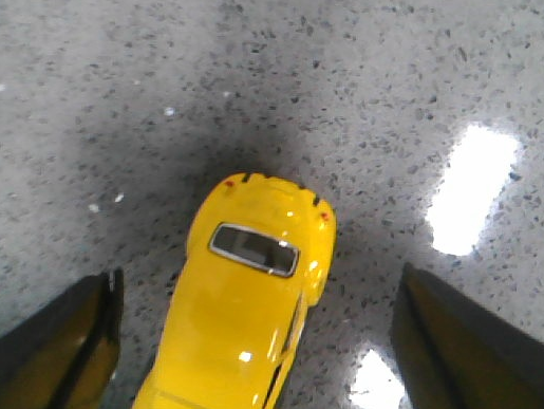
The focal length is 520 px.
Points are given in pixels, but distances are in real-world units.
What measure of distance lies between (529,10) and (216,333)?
5.56 inches

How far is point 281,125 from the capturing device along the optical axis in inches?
7.15

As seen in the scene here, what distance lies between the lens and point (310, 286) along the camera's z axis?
0.512 ft

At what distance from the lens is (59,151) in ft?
0.634

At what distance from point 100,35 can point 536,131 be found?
155 millimetres

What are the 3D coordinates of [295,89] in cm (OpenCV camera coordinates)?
(0.8, -4.0, 18.0)

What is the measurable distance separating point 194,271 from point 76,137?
78 mm

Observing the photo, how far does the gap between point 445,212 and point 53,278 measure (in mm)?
144

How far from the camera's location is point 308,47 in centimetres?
17.9

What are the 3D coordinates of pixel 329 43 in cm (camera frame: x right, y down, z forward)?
(2.0, -5.5, 17.8)

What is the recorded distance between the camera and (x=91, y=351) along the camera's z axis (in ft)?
0.316

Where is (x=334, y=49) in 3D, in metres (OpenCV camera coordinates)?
(0.021, -0.053, 0.178)

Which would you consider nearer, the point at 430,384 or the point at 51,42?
the point at 430,384

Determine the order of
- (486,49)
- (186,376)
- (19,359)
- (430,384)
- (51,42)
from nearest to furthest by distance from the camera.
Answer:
(19,359), (430,384), (186,376), (486,49), (51,42)

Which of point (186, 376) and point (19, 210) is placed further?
point (19, 210)

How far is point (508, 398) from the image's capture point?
74mm

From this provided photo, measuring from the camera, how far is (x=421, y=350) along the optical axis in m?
0.100

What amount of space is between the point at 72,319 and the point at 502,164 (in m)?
0.142

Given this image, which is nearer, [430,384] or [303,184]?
[430,384]

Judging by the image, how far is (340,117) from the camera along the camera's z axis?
0.179 metres

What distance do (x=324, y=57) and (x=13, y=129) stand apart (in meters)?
0.121

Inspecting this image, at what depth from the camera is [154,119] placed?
0.616 ft

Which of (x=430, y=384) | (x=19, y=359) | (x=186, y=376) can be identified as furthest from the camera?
(x=186, y=376)
